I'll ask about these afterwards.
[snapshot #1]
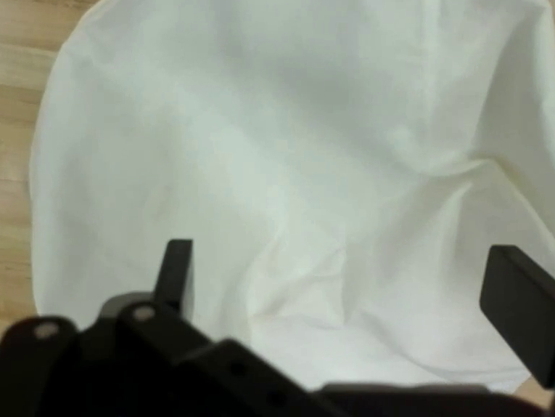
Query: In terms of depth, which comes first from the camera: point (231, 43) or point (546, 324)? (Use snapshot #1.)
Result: Point (546, 324) sits closer.
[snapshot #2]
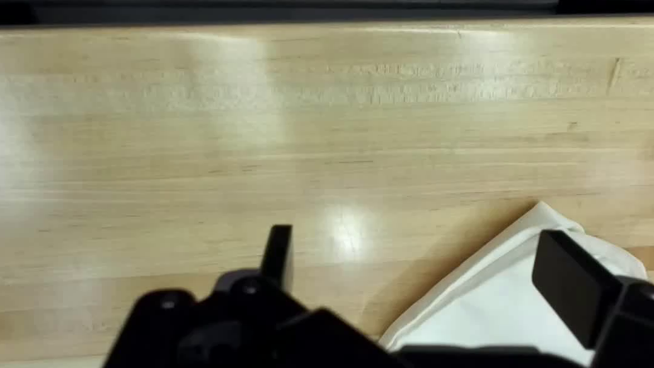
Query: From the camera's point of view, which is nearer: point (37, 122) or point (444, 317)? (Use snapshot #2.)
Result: Point (37, 122) sits closer.
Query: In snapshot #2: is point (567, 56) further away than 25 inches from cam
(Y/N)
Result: N
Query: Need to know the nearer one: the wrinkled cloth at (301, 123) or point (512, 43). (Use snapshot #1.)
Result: Closer: point (512, 43)
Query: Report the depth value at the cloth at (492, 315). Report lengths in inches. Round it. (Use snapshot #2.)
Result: Approximately 13 inches.
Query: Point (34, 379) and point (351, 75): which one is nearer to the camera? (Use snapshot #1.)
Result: That would be point (34, 379).
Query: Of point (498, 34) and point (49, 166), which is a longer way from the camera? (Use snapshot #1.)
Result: Point (49, 166) is further away.
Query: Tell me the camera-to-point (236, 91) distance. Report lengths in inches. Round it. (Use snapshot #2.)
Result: That's 12 inches.
